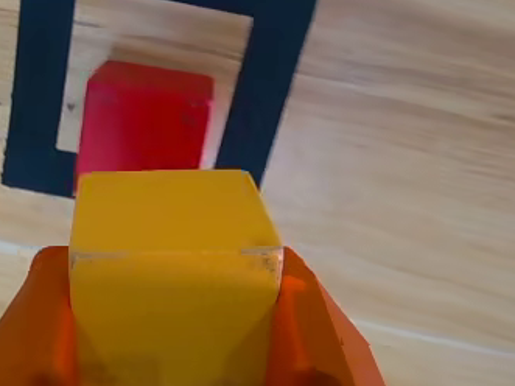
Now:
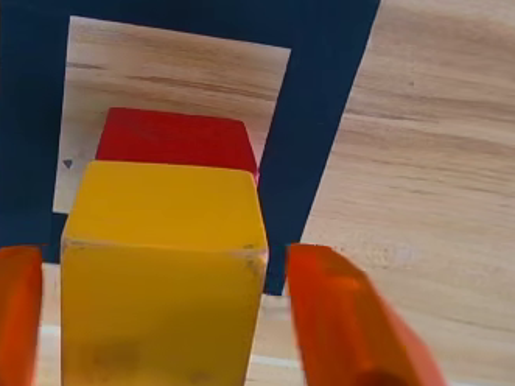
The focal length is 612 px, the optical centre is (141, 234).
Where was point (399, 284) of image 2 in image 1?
[345, 229]
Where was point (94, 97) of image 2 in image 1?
[94, 51]
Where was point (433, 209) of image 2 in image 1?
[372, 162]
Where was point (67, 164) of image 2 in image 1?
[70, 108]
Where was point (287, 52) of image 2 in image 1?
[249, 19]
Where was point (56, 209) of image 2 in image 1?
[60, 147]
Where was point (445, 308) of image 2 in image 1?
[387, 255]
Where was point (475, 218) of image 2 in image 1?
[409, 172]
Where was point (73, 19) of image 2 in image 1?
out of view
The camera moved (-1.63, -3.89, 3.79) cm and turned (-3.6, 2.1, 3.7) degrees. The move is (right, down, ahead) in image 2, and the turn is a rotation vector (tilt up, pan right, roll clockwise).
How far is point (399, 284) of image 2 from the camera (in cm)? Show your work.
In image 1: (345, 229)
Lens distortion: small
Corrected for the turn = (345, 229) rotated by (3.6, -2.1, -3.7) degrees = (319, 178)
Disparity in y = 178 − 284 = -106 px
Pixels from centre = 178 − 234 = -56 px
Depth = (focal length × move down − pixels from centre × move ahead) ÷ disparity = (612 × (-3.89) − (-56) × 3.79) ÷ (-106) = (-2380.68 − (-212.24)) ÷ (-106) = -2168.44 ÷ (-106) = 20.5 cm
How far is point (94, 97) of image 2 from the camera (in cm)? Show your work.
In image 1: (94, 51)
Lens distortion: small
Corrected for the turn = (94, 51) rotated by (3.6, -2.1, -3.7) degrees = (57, 12)
Disparity in y = 12 − 97 = -85 px
Pixels from centre = 12 − 234 = -222 px
Depth = (focal length × move down − pixels from centre × move ahead) ÷ disparity = (612 × (-3.89) − (-222) × 3.79) ÷ (-85) = (-2380.68 − (-841.38)) ÷ (-85) = -1539.3 ÷ (-85) = 18.1 cm
